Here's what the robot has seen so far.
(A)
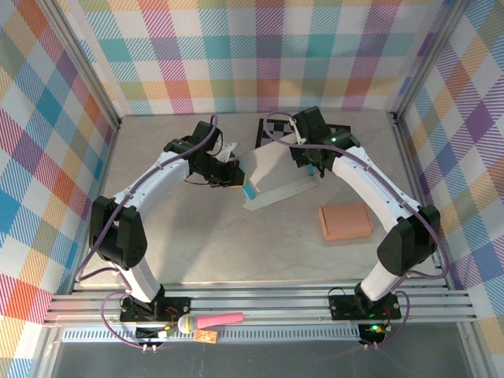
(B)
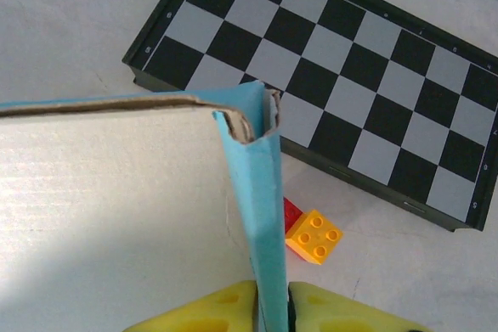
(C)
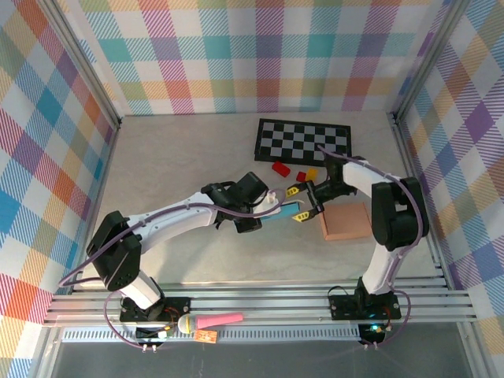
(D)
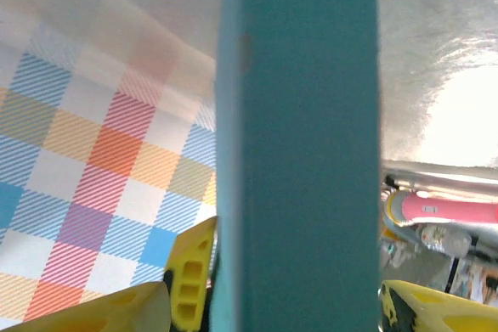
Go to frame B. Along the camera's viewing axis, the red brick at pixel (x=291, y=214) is 30 centimetres out.
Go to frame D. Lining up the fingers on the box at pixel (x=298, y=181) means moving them 0 centimetres right and 4 centimetres up.
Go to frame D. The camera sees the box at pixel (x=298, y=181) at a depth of 6 centimetres.
